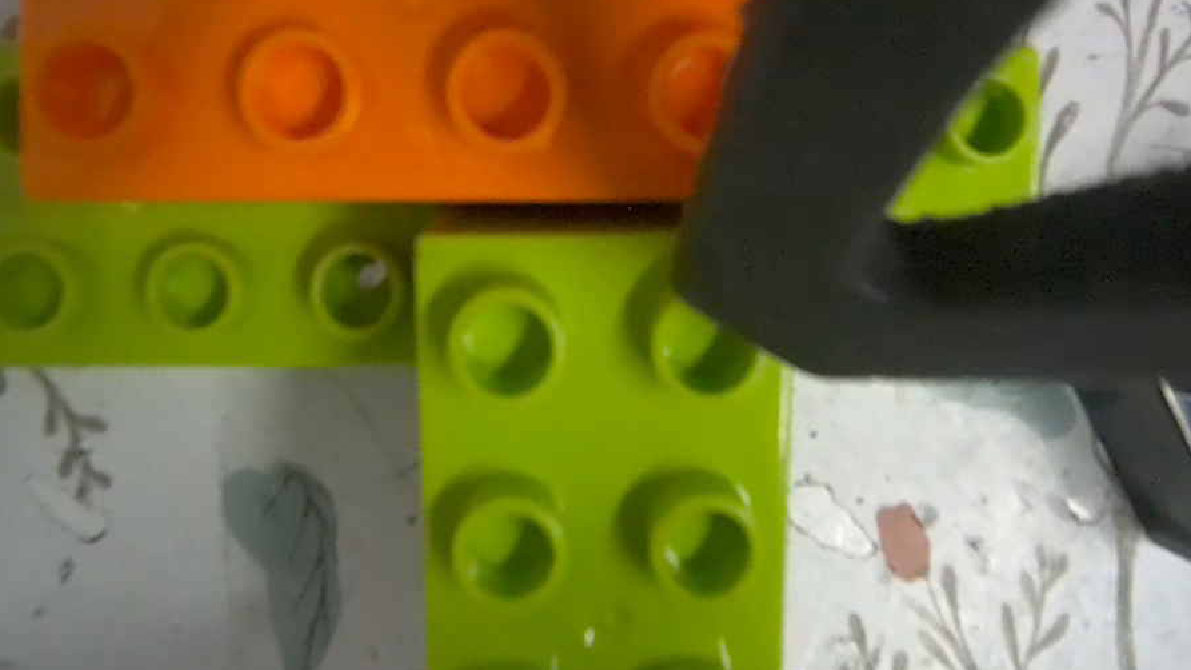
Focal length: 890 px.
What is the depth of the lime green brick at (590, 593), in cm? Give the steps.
Physical size: about 2.9 cm
Edges: (427, 597), (782, 589)
Size in the image = sqrt((782 - 427)^2 + (597 - 589)^2) = 355 px
Depth = focal length * physical size / size in the image = 890 * 2.9 / 355 = 7.3 cm
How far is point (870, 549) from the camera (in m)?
0.108
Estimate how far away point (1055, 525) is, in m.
0.110
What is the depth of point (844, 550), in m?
0.108
